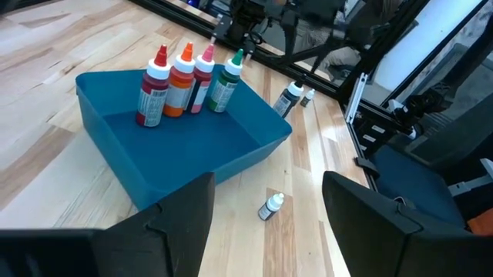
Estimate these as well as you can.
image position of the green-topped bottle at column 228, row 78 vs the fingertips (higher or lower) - Higher.
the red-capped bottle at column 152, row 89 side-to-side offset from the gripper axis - 134 mm left.
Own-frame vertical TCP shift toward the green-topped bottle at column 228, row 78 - Up.
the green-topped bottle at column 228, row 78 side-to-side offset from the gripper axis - 45 mm left.
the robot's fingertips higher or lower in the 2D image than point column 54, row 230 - Higher.
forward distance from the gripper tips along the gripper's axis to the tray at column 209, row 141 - 281 mm.
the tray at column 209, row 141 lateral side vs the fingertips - Left.
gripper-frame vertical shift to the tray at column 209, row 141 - 84 mm down.
